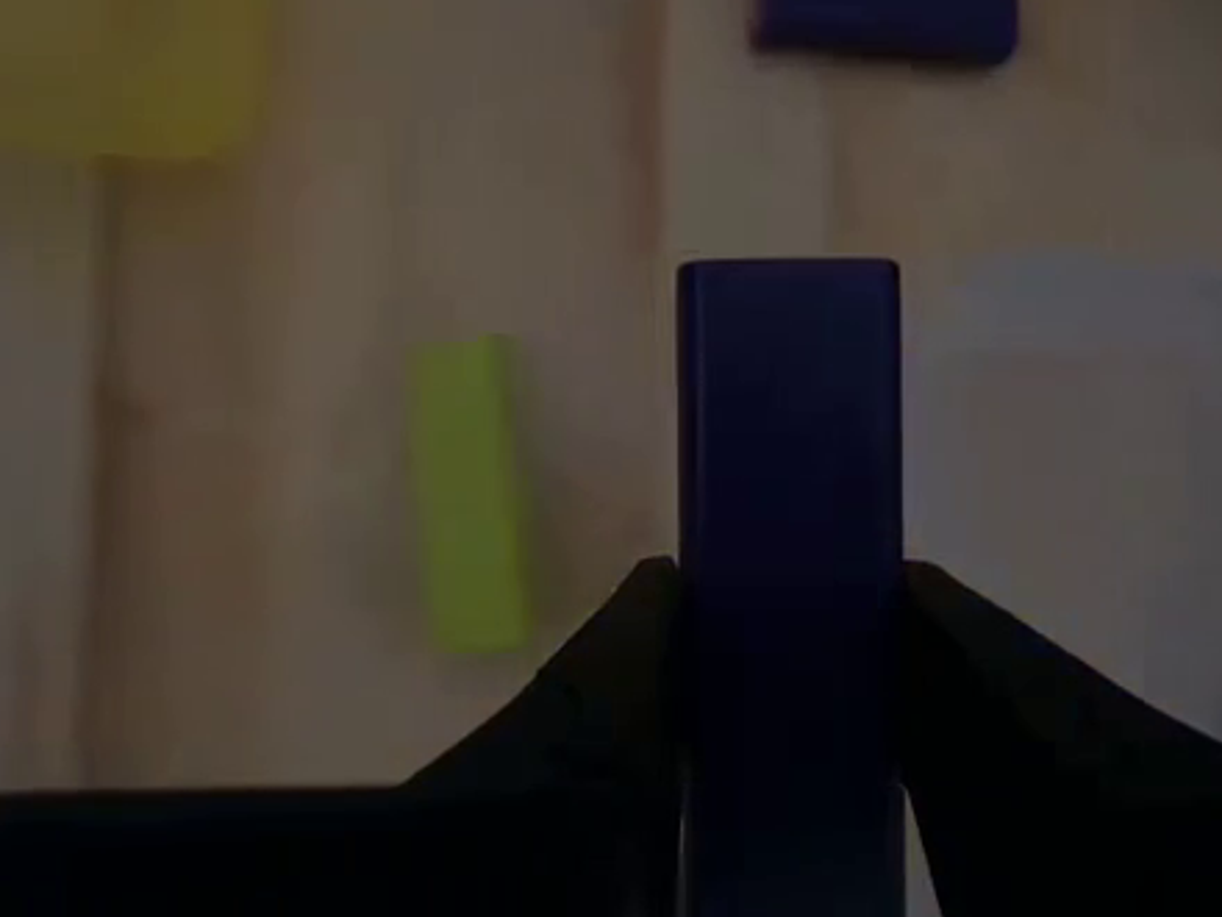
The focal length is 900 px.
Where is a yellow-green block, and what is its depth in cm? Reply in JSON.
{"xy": [473, 484], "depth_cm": 21.9}
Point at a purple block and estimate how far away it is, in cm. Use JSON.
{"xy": [881, 6], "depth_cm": 25.1}
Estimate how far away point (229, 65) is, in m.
0.225
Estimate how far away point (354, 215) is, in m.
0.229
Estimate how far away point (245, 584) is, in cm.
21.9
